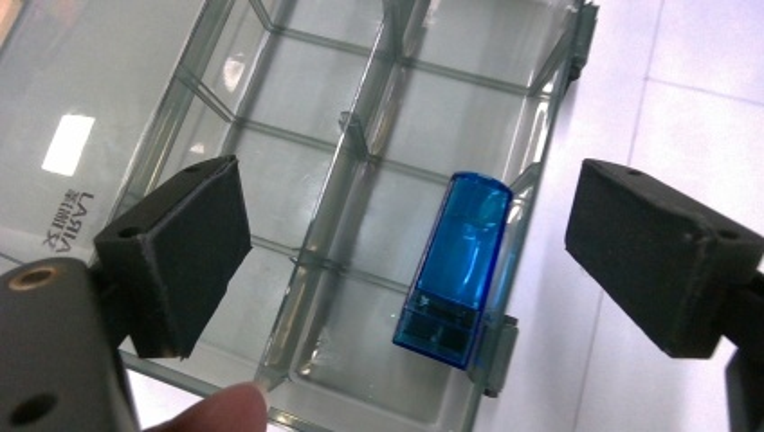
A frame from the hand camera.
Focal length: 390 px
- So how long's the blue translucent flash-drive-like stick near (456, 270)? Give it in centimetres. Reply in plain English.
- It's 5.3 centimeters long.
- For a two-finger grasp, how wide is the blue translucent flash-drive-like stick near (456, 270)? Give it in centimetres. Reply in plain English.
- Probably around 2.0 centimeters.
- Distance of the blue translucent flash-drive-like stick near (456, 270) from the lens? Give it in centimetres. Reply in plain English.
- Depth: 10.9 centimeters.
